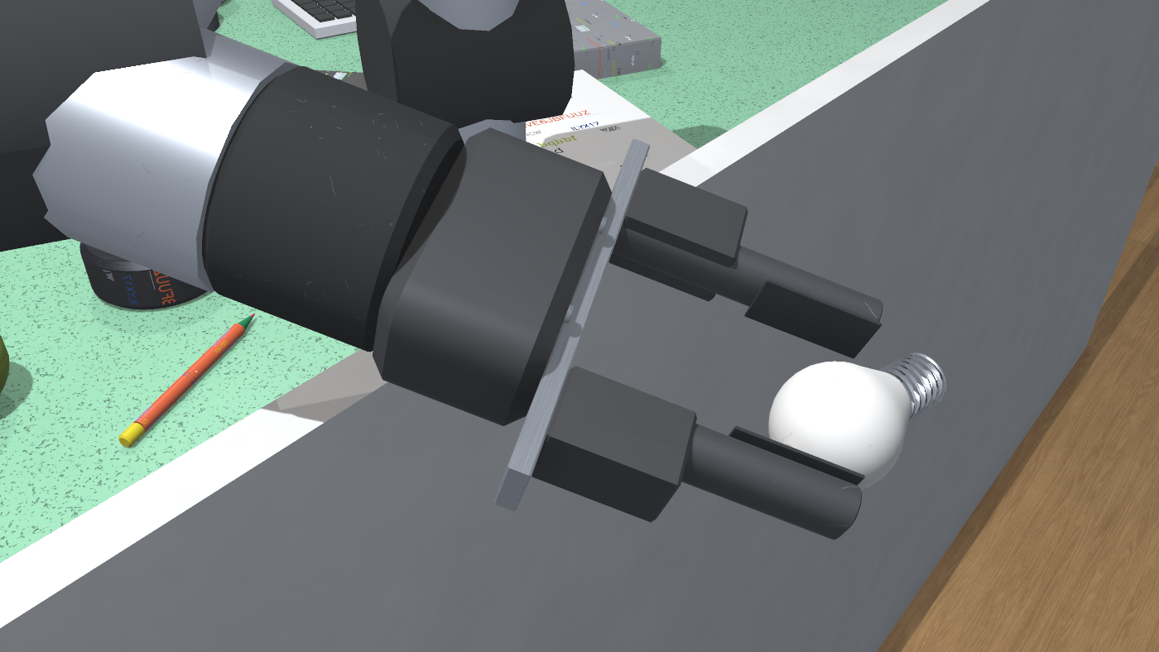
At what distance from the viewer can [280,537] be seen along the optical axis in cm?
30.6

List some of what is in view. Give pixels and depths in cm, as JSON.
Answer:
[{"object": "bulb", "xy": [855, 411], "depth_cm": 26.1}]

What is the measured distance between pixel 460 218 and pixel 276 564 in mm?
128

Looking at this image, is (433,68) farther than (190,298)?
No

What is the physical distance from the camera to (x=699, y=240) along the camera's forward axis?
0.293 m

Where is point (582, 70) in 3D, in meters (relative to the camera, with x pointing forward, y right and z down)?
(0.905, 0.003, -0.230)

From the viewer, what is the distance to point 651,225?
0.291 m

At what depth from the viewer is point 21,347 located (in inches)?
23.30

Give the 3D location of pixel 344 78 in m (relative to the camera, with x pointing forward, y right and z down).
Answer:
(0.887, -0.207, -0.219)

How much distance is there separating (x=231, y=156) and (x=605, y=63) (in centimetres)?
72.6

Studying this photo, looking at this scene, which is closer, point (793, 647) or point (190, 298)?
point (190, 298)

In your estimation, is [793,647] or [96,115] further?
[793,647]

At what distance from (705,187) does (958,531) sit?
1.161m

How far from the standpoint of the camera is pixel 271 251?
0.250 metres

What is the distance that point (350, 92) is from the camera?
0.264 metres

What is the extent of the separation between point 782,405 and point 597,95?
2.060ft

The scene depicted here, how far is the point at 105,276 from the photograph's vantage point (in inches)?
24.01

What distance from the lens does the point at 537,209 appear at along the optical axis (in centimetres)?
27.1
